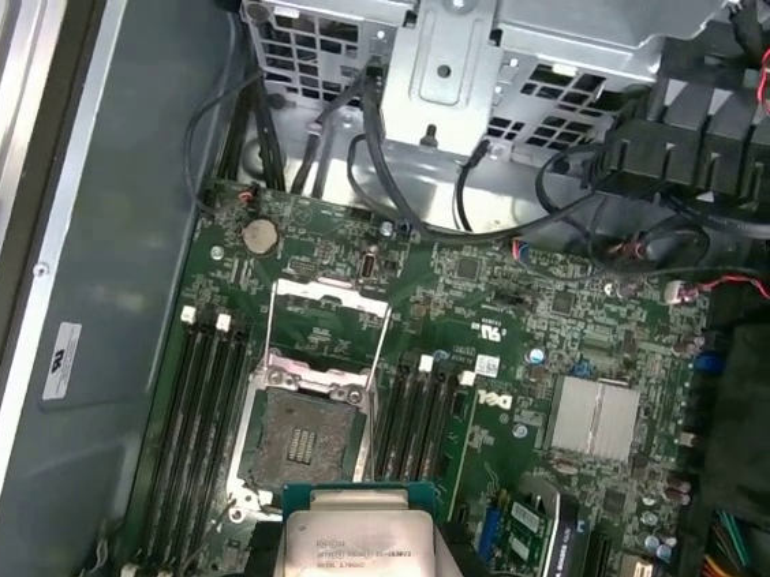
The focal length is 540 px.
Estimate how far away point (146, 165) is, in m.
0.238
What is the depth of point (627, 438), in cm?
29.8
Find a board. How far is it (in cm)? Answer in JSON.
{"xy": [471, 310], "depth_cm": 31.6}
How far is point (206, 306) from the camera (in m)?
0.319
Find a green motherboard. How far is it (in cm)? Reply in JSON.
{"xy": [340, 348], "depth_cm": 31.6}
